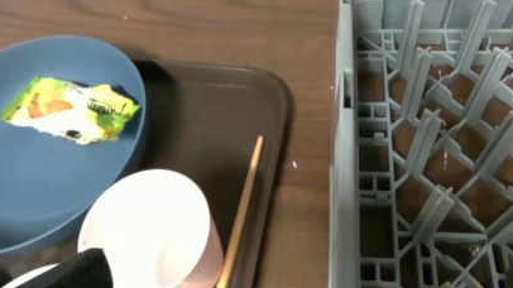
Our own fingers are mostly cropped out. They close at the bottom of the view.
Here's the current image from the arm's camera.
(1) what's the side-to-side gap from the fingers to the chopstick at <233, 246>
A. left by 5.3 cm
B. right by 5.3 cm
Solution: A
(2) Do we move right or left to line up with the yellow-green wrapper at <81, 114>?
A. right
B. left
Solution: B
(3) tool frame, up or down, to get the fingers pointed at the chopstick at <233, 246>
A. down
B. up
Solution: A
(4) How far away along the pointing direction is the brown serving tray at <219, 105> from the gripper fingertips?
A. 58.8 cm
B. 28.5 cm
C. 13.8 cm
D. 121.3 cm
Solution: B
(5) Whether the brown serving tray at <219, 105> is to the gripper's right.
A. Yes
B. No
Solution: B
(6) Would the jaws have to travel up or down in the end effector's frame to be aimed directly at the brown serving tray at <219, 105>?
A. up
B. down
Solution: B
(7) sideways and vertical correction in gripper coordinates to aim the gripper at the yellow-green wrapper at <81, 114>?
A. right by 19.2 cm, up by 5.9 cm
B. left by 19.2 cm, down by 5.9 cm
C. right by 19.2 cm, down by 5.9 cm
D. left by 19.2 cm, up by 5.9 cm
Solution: B
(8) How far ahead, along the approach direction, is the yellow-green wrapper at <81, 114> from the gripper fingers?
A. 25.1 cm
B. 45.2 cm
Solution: A
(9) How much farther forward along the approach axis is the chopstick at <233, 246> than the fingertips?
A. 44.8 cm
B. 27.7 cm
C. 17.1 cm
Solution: C
